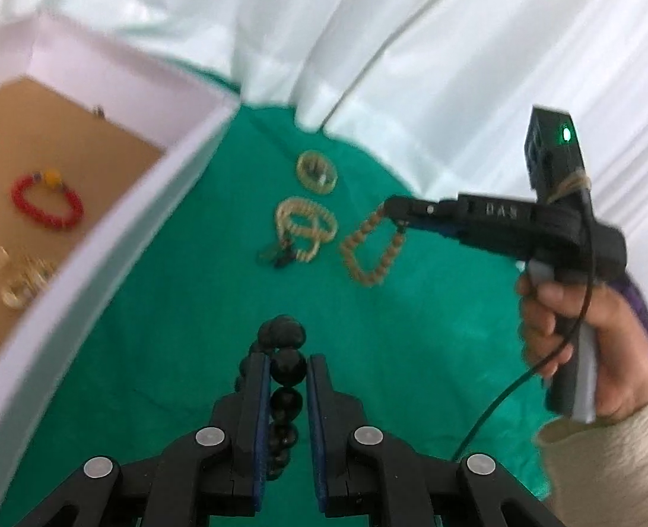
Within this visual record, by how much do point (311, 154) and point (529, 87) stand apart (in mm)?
482

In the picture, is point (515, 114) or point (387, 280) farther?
point (515, 114)

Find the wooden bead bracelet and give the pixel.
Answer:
(370,251)

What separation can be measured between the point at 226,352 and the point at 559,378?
0.847 feet

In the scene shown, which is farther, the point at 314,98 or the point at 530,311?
the point at 314,98

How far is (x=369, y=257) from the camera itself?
1.674 ft

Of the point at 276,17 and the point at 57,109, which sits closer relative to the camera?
the point at 57,109

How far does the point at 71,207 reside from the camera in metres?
0.277

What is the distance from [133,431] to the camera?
210 millimetres

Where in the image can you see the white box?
[121, 259]

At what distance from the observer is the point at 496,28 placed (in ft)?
1.735

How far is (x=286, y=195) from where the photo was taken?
1.597 feet

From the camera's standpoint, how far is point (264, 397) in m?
0.088

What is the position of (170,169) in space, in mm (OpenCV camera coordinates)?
(-111, -70, 245)

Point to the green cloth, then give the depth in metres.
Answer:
(180, 328), 0.285 metres

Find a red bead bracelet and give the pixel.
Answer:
(47, 201)

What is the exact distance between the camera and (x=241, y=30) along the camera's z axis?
519 mm

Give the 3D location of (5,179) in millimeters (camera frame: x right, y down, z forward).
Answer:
(-298, -82, 242)

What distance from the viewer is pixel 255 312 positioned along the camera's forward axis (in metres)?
0.345

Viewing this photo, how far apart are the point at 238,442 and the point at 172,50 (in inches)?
25.92

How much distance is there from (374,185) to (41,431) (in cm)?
61.9
